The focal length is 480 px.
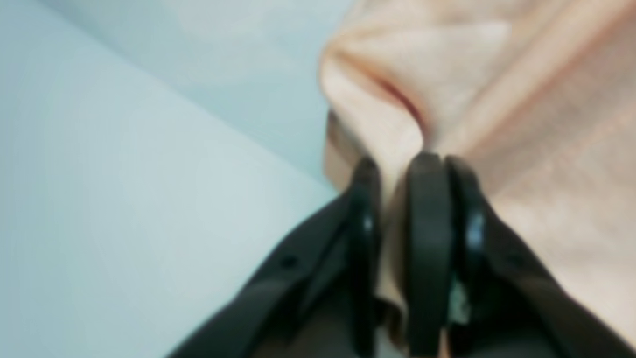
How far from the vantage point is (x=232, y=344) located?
0.068 metres

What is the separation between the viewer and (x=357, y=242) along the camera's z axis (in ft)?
0.296

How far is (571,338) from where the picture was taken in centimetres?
6.1

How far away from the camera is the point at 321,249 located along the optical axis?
0.089 metres
